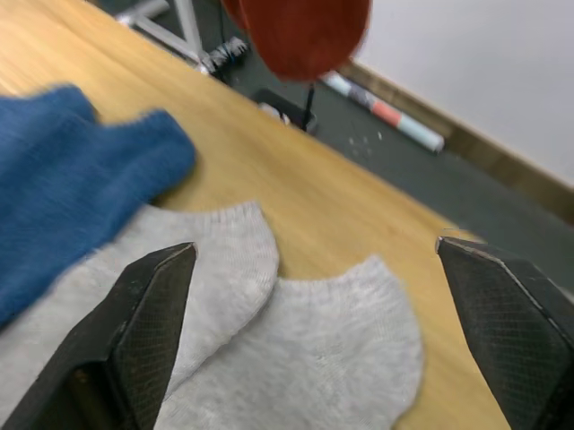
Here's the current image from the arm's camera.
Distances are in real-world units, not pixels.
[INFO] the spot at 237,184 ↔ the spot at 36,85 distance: 17.8 centimetres
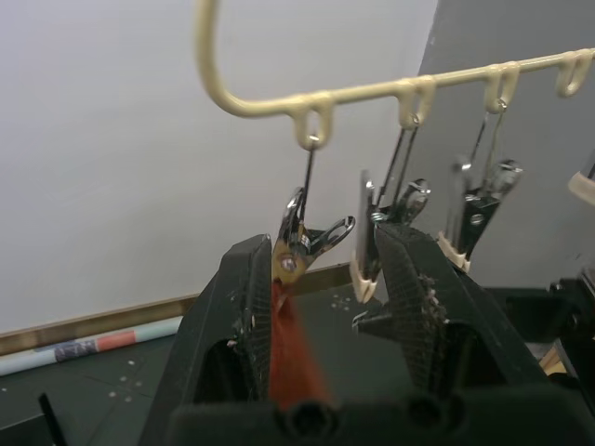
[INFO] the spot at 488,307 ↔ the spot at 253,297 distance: 4.6 centimetres
